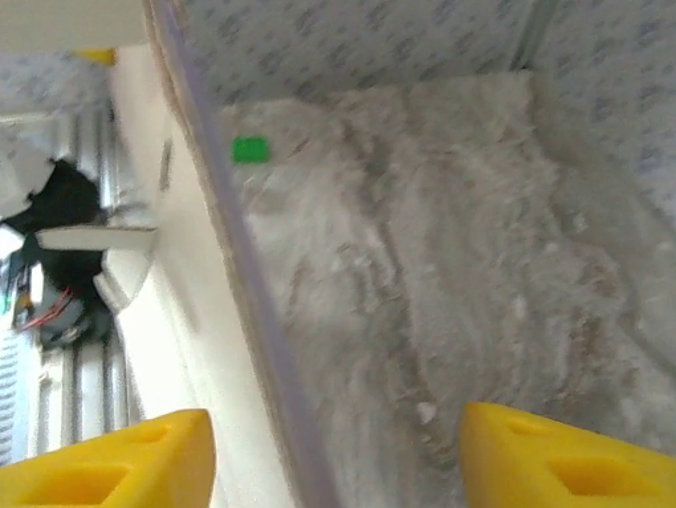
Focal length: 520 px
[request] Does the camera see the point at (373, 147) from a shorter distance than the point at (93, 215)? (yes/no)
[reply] No
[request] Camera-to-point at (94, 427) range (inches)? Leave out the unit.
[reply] 19.7
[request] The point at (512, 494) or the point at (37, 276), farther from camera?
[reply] point at (37, 276)
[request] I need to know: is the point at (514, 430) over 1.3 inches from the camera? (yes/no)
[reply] Yes
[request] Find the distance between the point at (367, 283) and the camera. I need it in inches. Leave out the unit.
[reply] 24.6
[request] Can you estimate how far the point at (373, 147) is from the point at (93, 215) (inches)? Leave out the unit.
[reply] 15.8
